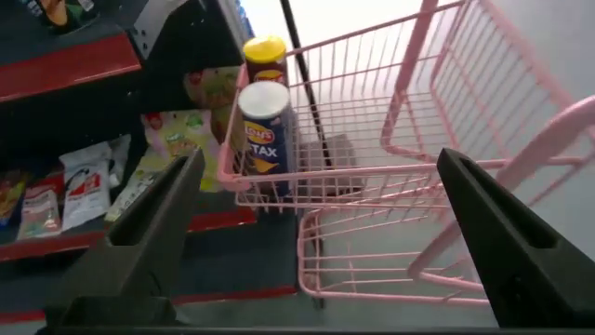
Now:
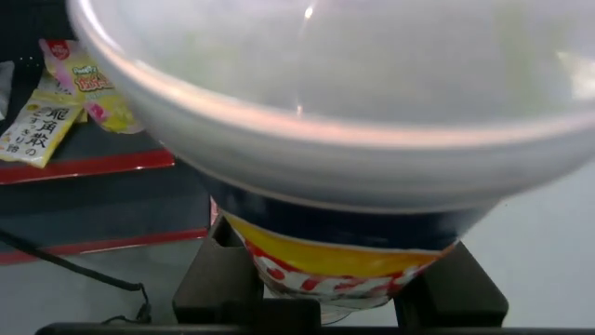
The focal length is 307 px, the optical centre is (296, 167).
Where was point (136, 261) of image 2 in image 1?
[226, 318]
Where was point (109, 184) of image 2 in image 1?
[203, 239]
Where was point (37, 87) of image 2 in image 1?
[144, 155]
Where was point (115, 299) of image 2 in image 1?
out of view
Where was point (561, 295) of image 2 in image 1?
out of view
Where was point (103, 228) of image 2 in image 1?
[197, 283]
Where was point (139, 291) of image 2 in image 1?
out of view
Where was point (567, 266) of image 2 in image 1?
out of view
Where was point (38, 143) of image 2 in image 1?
hidden
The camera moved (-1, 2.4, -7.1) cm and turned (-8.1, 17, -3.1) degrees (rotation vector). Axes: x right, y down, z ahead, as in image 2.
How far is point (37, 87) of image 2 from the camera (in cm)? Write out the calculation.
In image 1: (144, 155)
Lens distortion: small
Without the rotation = (144, 155) rotated by (8.1, -17, 3.1) degrees = (4, 89)
Disparity in x = 4 - 37 = -33 px
Pixels from centre = 4 - 296 = -292 px
Depth = (focal length · move right - pixels from centre · move ahead) / disparity = (307 · (-1) - (-292) · (-7.1)) / (-33) = (-307 - 2073.2) / (-33) = -2380.2 / (-33) = 72.1 cm
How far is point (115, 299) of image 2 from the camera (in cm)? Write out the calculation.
In image 1: out of view, so can't triangulate
Depth by eye ≈ 95.1 cm
